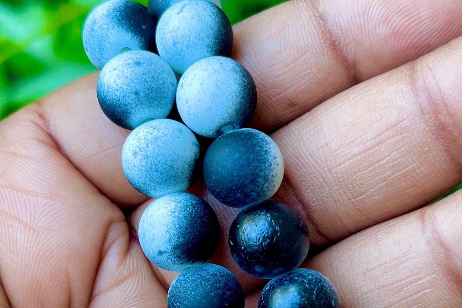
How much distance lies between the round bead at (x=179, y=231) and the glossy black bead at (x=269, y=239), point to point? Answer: ~1.2 centimeters
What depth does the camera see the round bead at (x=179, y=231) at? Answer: ~11.5 centimeters
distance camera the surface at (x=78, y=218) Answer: ~12.5 centimeters
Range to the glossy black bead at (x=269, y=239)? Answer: ~11.2 centimeters
